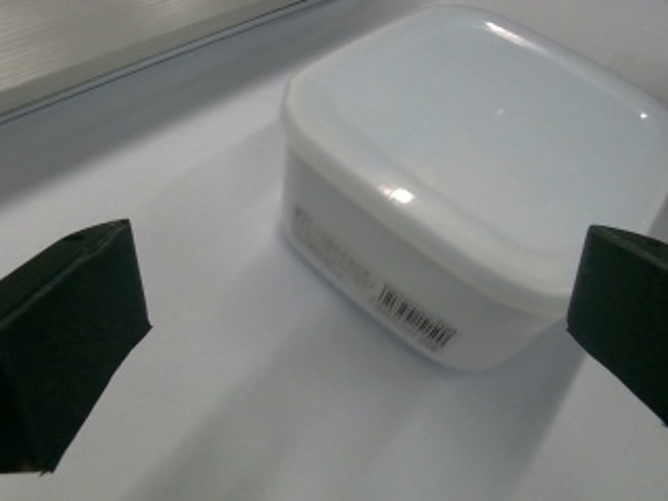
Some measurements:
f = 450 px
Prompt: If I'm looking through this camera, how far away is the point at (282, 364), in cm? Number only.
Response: 15.6

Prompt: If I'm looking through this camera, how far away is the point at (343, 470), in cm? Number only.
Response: 13.9

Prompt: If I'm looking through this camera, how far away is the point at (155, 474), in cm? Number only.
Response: 12.9

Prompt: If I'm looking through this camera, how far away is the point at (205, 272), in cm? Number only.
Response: 17.2

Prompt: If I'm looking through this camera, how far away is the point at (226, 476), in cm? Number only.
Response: 13.2

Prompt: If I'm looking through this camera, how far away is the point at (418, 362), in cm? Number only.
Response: 16.6

